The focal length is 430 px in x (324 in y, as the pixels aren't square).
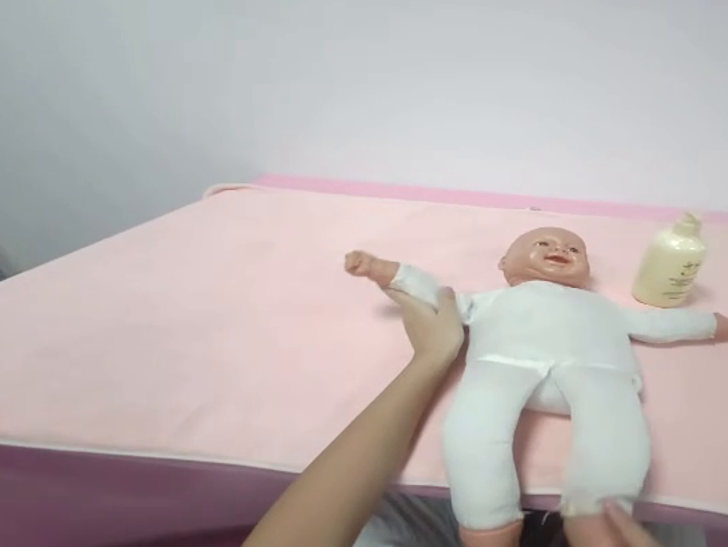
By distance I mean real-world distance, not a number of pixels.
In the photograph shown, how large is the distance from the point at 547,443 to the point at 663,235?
349mm

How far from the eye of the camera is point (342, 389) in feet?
1.474

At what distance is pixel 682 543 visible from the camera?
0.441 m

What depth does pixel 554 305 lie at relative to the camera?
434 mm

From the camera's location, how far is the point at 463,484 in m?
0.304

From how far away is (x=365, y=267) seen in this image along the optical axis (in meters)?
0.495

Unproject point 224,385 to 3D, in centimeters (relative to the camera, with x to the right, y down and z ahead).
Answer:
(-12.5, 14.2, 48.3)

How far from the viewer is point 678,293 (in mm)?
470

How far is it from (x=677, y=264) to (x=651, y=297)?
0.241ft

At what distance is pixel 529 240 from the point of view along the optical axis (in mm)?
516

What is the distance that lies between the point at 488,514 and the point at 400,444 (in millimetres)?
97

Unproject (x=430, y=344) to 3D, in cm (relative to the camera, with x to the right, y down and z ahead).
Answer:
(6.5, 9.2, 42.7)

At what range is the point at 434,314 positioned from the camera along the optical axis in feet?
1.483

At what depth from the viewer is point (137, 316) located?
614 mm

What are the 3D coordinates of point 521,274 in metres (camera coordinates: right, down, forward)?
(0.188, 0.001, 0.499)
